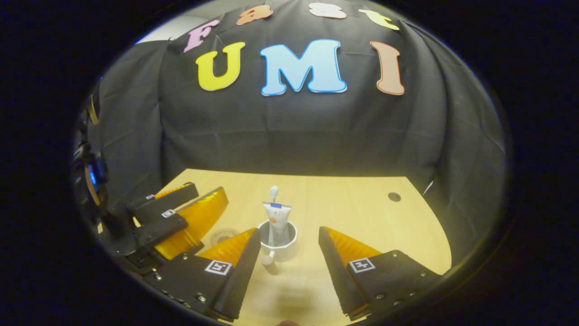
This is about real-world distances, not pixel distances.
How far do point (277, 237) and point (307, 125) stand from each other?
47.6 cm

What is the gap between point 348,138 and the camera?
1.800ft

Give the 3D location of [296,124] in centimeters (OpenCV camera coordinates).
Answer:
(2.5, -19.6, 56.7)

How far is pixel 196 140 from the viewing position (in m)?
0.69

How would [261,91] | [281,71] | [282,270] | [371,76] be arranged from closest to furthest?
[282,270]
[371,76]
[281,71]
[261,91]

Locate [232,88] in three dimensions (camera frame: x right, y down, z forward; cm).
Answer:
(-27.2, -42.4, 54.8)

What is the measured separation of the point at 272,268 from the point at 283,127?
552 mm

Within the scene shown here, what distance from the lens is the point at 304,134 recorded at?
22.72 inches

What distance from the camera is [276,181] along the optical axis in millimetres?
527

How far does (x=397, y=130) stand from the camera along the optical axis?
0.48m

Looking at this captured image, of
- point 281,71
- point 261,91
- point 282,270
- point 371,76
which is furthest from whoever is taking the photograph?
point 261,91

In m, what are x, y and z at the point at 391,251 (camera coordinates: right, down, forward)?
(0.070, 0.067, 0.065)

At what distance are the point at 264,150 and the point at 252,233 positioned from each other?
54.6 centimetres

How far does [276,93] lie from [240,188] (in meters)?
0.45

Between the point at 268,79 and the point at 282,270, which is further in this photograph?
the point at 268,79

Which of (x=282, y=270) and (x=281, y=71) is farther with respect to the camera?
(x=281, y=71)

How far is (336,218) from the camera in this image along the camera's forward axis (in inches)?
13.96

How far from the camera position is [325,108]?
0.51m

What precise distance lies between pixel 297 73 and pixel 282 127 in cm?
27.7

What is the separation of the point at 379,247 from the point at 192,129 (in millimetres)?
994

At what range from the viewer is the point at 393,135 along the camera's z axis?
1.633 ft

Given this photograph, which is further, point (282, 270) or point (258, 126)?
point (258, 126)

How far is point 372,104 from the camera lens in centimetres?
45.4
